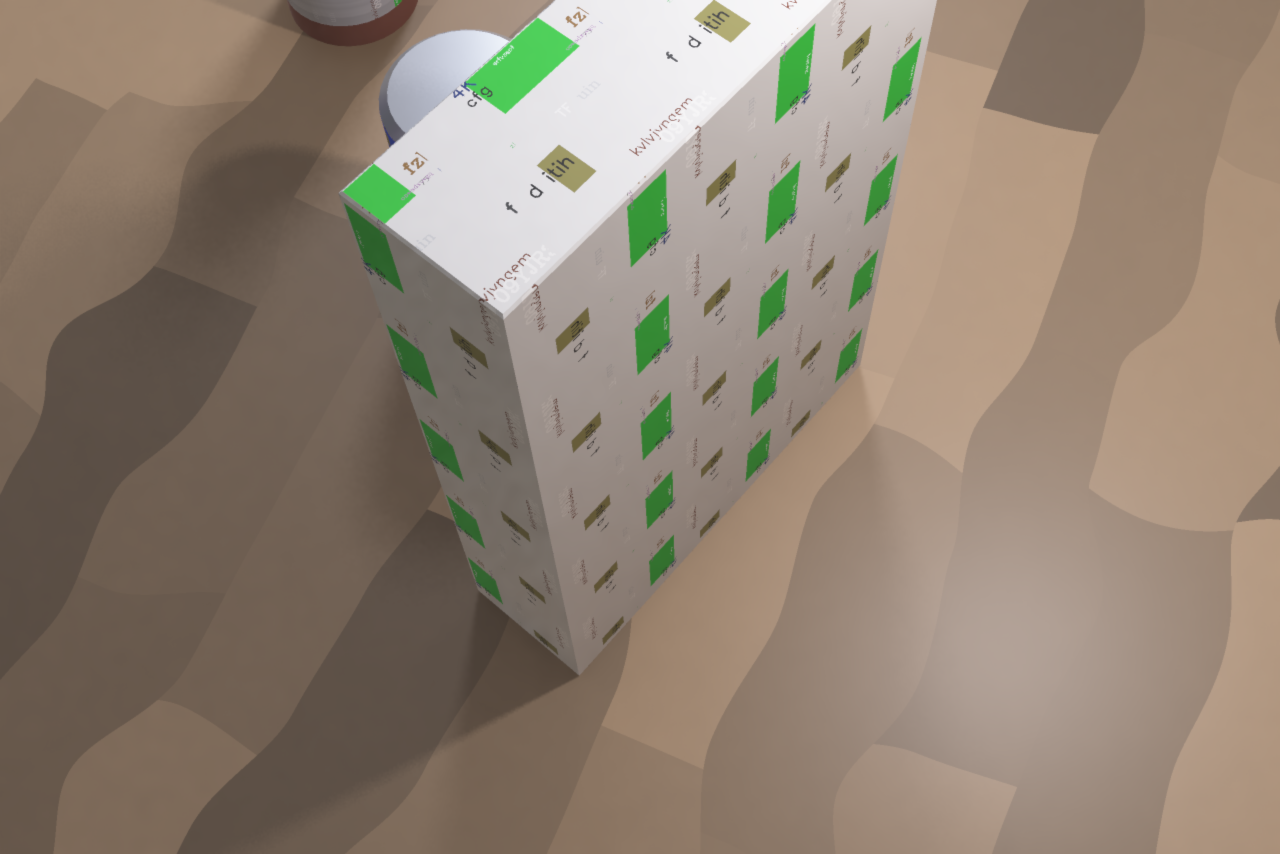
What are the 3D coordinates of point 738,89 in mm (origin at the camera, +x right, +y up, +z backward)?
(25, 86, -392)

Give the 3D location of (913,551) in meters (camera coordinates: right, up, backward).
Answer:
(0.113, -0.052, -0.640)

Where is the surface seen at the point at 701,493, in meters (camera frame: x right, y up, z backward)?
(0.024, -0.026, -0.599)

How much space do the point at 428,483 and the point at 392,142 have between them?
148 millimetres

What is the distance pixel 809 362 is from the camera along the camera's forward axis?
60.8 cm

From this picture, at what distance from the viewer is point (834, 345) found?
2.041 ft

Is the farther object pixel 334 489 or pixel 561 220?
pixel 334 489

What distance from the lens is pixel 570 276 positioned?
1.246ft

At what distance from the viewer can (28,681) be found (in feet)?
2.052

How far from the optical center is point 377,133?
74.1 cm

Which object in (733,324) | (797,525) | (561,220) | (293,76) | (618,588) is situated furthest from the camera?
(293,76)

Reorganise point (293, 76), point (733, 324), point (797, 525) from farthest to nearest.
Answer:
point (293, 76) > point (797, 525) > point (733, 324)

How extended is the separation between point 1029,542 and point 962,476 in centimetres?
3.9

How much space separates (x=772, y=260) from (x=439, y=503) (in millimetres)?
222

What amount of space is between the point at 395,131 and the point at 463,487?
0.156 metres

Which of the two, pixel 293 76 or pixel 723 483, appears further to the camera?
pixel 293 76

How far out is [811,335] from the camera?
1.923 feet

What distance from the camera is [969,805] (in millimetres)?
593

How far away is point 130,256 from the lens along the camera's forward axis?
2.343ft

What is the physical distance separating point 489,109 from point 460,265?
1.83 inches

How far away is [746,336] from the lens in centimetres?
52.2

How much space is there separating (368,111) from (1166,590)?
16.76 inches

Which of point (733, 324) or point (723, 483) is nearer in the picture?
point (733, 324)
